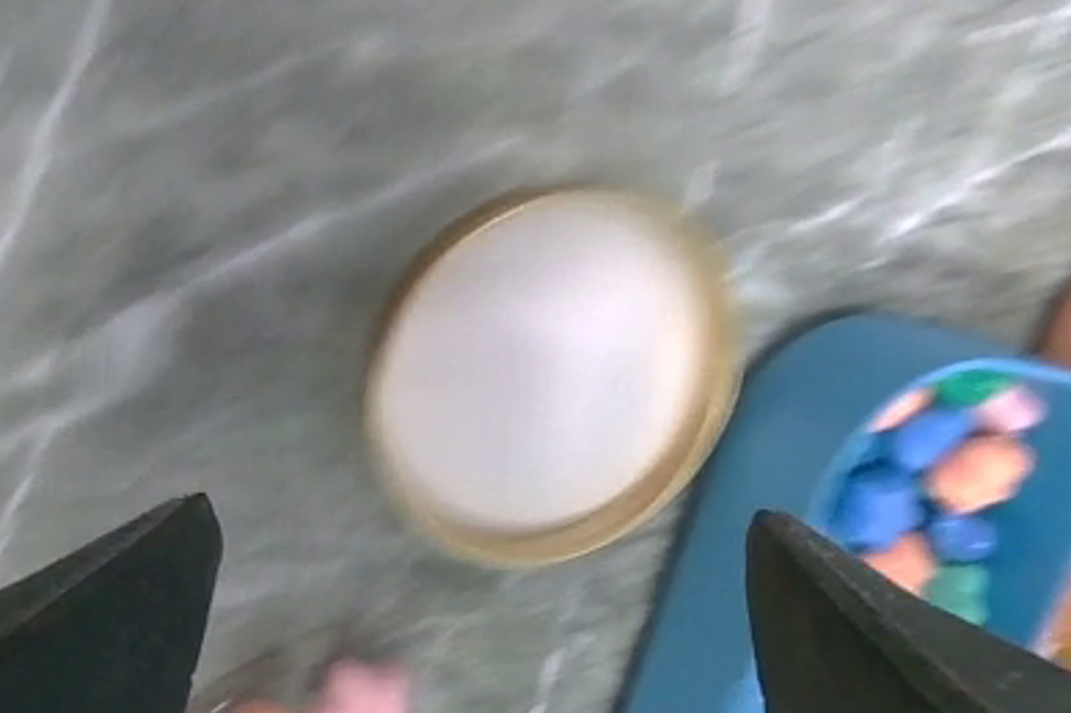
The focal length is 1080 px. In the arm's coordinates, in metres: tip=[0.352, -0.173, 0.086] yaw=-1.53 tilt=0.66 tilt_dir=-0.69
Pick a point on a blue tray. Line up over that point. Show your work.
Blue tray: pixel (675, 697)
Where the gripper would land: (310, 350)
Offset right in the picture ≈ 0.080 m
Offset up in the picture ≈ -0.097 m
Picture right, in the arm's axes = (cos(yaw), sin(yaw)) = (cos(-1.53), sin(-1.53)) = (0.041, -0.999)
Picture up, in the arm's axes = (-sin(yaw), cos(yaw)) = (0.999, 0.041)
Move = offset right * picture right + offset up * picture up = 0.080 * (0.041, -0.999) + (-0.097) * (0.999, 0.041) = (-0.094, -0.084) m
Target = tip + move = (0.352, -0.173) + (-0.094, -0.084) = (0.258, -0.257) m
Distance to move = sqrt((-0.094)^2 + (-0.084)^2) = 0.126 m
Lined up to begin with (within 0.02 m)? 0.126 >= 0.02, so no
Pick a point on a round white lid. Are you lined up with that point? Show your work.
Round white lid: pixel (552, 373)
Where the gripper would land: (310, 350)
Offset right in the picture ≈ 0.054 m
Offset up in the picture ≈ -0.013 m
Picture right, in the arm's axes = (cos(yaw), sin(yaw)) = (cos(-1.53), sin(-1.53)) = (0.041, -0.999)
Picture up, in the arm's axes = (-sin(yaw), cos(yaw)) = (0.999, 0.041)
Move = offset right * picture right + offset up * picture up = 0.054 * (0.041, -0.999) + (-0.013) * (0.999, 0.041) = (-0.011, -0.054) m
Target = tip + move = (0.352, -0.173) + (-0.011, -0.054) = (0.341, -0.227) m
Distance to move = sqrt((-0.011)^2 + (-0.054)^2) = 0.055 m
Lined up (within 0.02 m)? 0.055 >= 0.02, so no
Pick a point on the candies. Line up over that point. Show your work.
Candies: pixel (937, 483)
Where the gripper would land: (310, 350)
Offset right in the picture ≈ 0.153 m
Offset up in the picture ≈ -0.052 m
Picture right, in the arm's axes = (cos(yaw), sin(yaw)) = (cos(-1.53), sin(-1.53)) = (0.041, -0.999)
Picture up, in the arm's axes = (-sin(yaw), cos(yaw)) = (0.999, 0.041)
Move = offset right * picture right + offset up * picture up = 0.153 * (0.041, -0.999) + (-0.052) * (0.999, 0.041) = (-0.046, -0.155) m
Target = tip + move = (0.352, -0.173) + (-0.046, -0.155) = (0.306, -0.328) m
Distance to move = sqrt((-0.046)^2 + (-0.155)^2) = 0.162 m
Lined up to begin with (within 0.02 m)? 0.162 >= 0.02, so no
